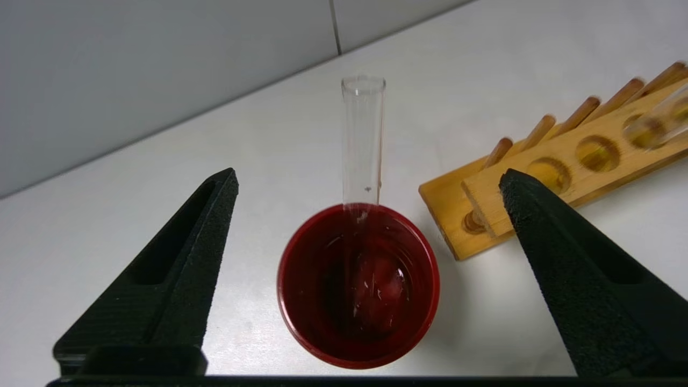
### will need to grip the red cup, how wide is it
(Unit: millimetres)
82 millimetres.

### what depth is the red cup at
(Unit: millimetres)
257 millimetres.

